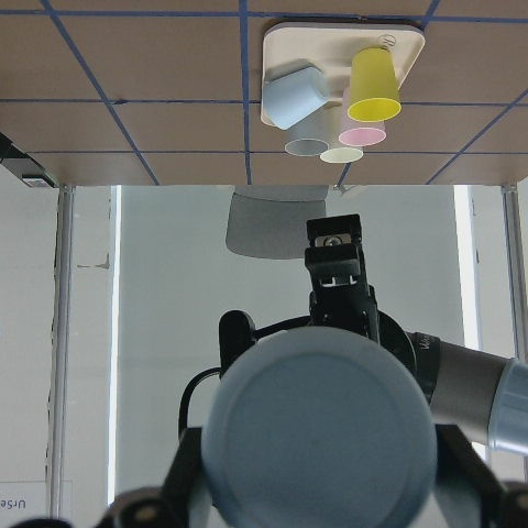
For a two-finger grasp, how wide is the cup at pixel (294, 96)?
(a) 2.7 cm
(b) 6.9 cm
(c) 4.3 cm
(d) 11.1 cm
(b) 6.9 cm
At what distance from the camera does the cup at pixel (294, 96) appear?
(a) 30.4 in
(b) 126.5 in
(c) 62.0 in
(a) 30.4 in
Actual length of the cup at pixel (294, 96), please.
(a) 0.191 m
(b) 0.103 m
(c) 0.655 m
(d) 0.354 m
(b) 0.103 m
